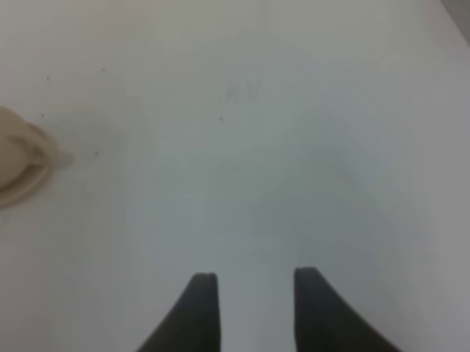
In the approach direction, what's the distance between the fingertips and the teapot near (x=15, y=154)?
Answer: Something like 0.299m.
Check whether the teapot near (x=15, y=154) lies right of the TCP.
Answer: No
